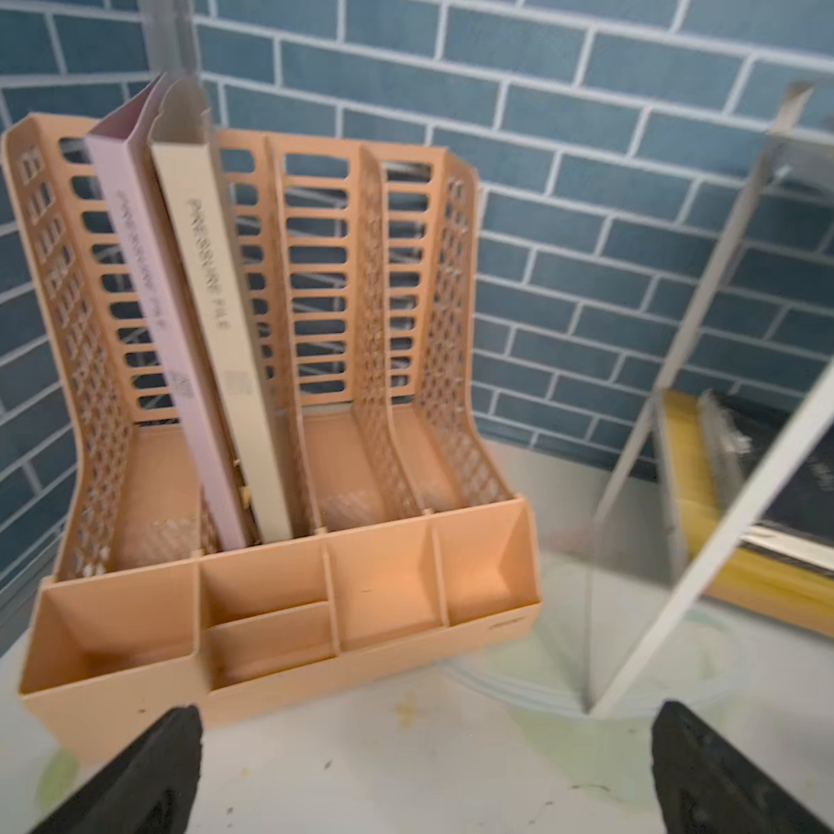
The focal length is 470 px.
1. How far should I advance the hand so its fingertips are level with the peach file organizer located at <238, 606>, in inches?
7.7 inches
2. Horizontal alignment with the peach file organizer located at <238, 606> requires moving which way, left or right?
left
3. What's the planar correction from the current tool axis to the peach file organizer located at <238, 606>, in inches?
5.4 inches to the left, then 6.6 inches down
